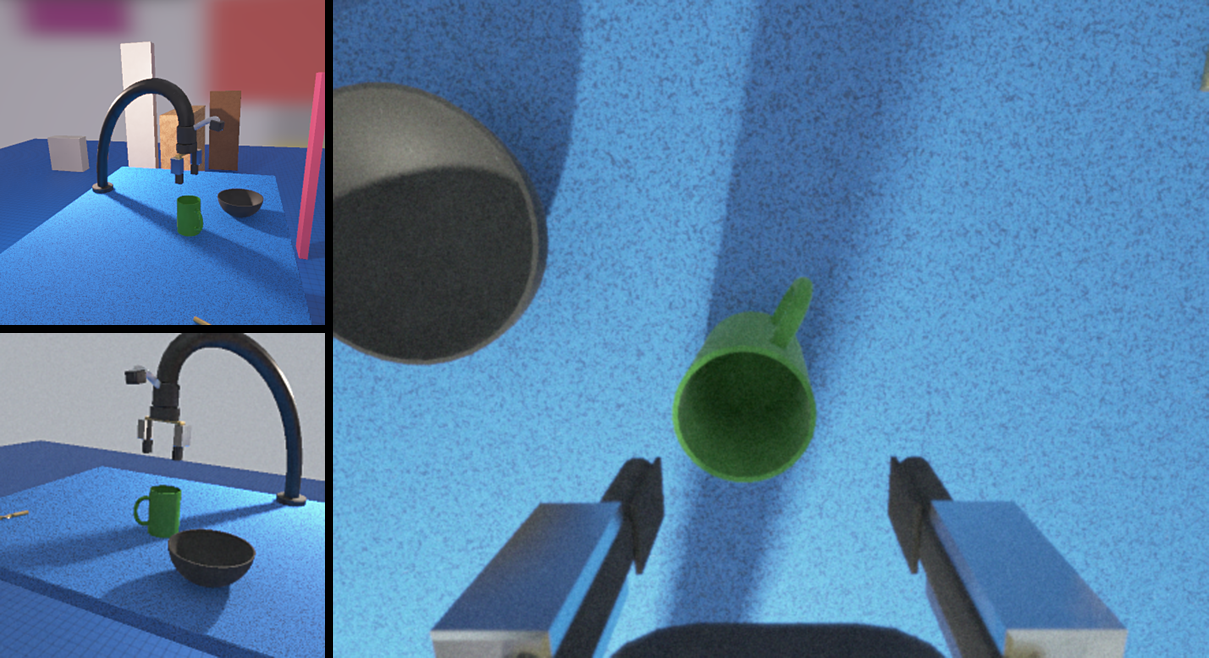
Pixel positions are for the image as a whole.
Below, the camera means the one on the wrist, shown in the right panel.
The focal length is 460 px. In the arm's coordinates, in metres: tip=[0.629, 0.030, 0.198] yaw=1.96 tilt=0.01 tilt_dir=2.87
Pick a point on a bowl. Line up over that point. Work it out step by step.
Bowl: pixel (427, 227)
Going straight down, the gripper lands at: (773, 356)
Error right in the image ≈ -0.229 m
Error up in the image ≈ 0.091 m
Image right, in the arm's axes = (cos(yaw), sin(yaw)) = (cos(1.96), sin(1.96)) = (-0.379, 0.925)
Image up, in the arm's axes = (-sin(yaw), cos(yaw)) = (-0.925, -0.379)
Move = error right × image right + error up × image up = -0.229 × (-0.379, 0.925) + 0.091 × (-0.925, -0.379) = (0.003, -0.246) m
New position = tip + move = (0.629, 0.030) + (0.003, -0.246) = (0.632, -0.216) m
Length of the move = √(0.003² + (-0.246)²) = 0.246 m
Lined up before moving (within 0.02 m)? 0.246 ≥ 0.02, so no
